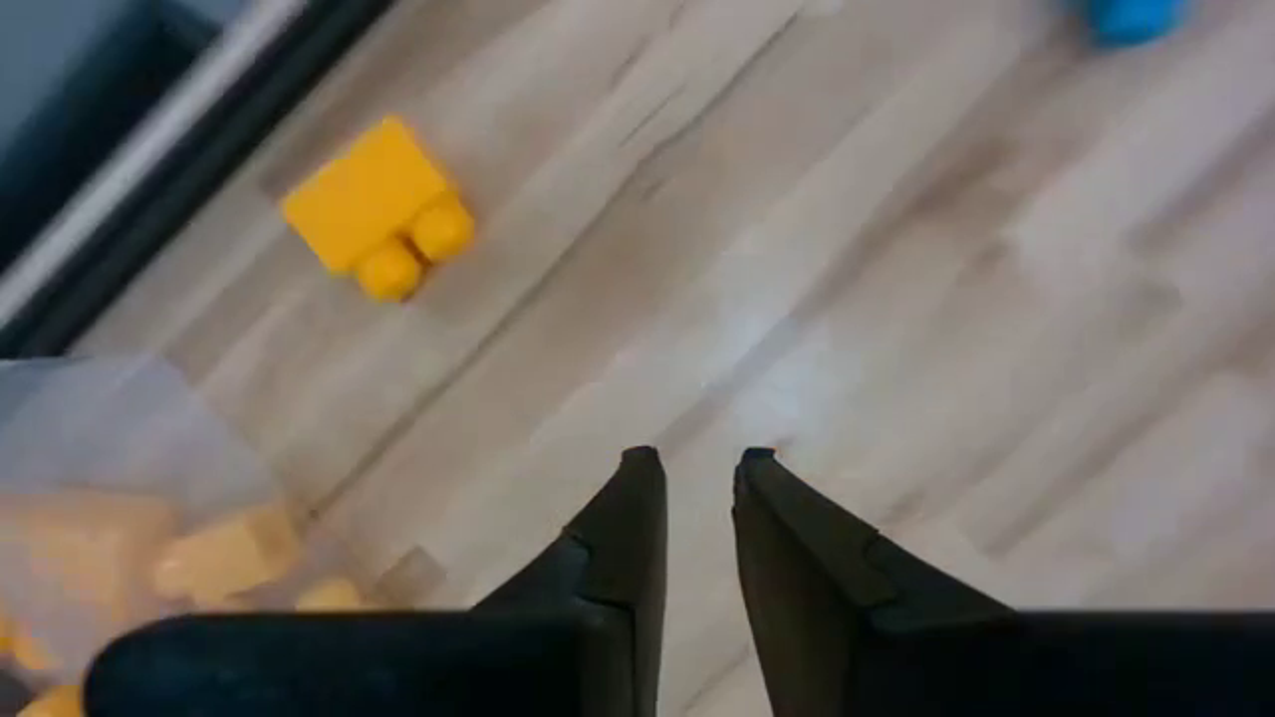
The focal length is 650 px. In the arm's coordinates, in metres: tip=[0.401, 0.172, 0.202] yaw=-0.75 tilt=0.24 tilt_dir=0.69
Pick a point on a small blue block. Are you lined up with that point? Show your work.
Small blue block: pixel (1122, 32)
Spot straight below the gripper: (651, 357)
Offset right in the image ~ 0.208 m
Offset up in the image ~ 0.145 m
Image right, in the arm's axes = (cos(yaw), sin(yaw)) = (cos(-0.75), sin(-0.75)) = (0.732, -0.682)
Image up, in the arm's axes = (-sin(yaw), cos(yaw)) = (0.682, 0.732)
Move = offset right * image right + offset up * image up = 0.208 * (0.732, -0.682) + 0.145 * (0.682, 0.732) = (0.251, -0.036) m
New position = tip + move = (0.401, 0.172) + (0.251, -0.036) = (0.652, 0.136) m
Length of the move = sqrt(0.251**2 + (-0.036)**2) = 0.254 m
Lined up (within 0.02 m)? 0.254 >= 0.02, so no
